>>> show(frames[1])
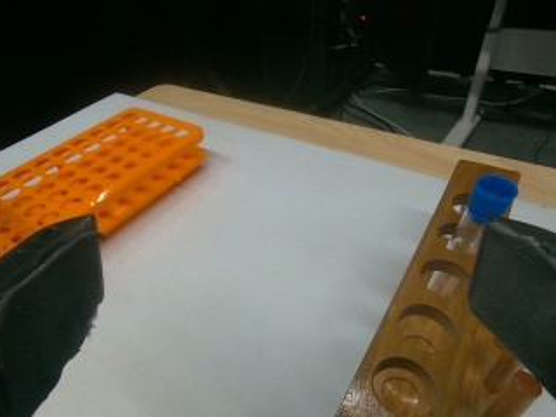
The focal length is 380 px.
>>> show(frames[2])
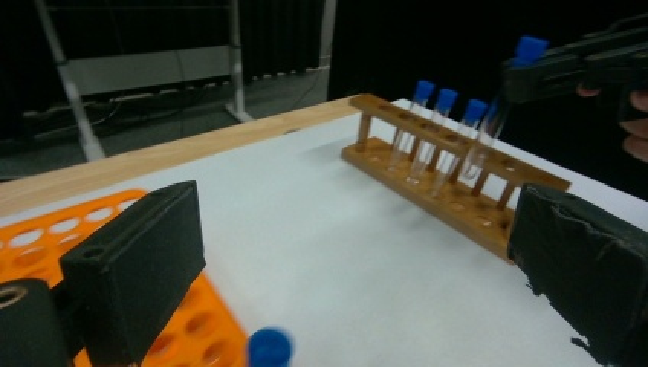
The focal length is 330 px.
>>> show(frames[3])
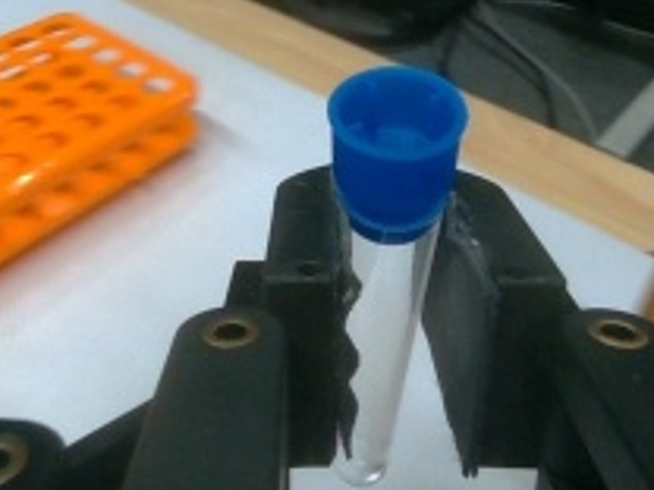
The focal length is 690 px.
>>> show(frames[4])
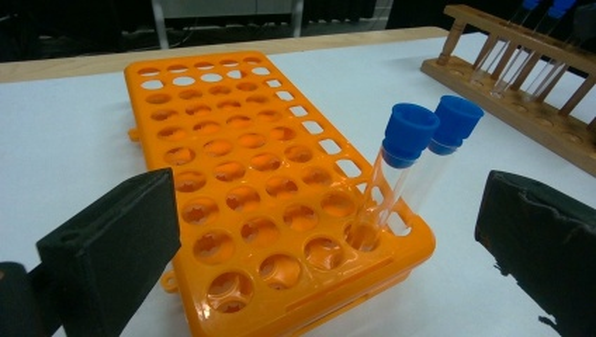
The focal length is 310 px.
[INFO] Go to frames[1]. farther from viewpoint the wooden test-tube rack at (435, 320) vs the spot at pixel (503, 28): The spot at pixel (503, 28)
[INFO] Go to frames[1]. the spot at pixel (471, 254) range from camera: 0.192 meters
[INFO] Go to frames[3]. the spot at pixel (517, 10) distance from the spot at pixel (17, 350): 1.881 meters
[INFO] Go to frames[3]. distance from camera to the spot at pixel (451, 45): 1.755 meters
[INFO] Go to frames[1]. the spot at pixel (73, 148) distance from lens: 0.379 meters
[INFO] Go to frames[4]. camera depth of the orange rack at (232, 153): 0.188 meters
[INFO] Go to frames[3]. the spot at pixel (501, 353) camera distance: 0.077 meters
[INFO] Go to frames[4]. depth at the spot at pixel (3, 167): 0.221 meters
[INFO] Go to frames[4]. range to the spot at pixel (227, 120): 0.213 meters
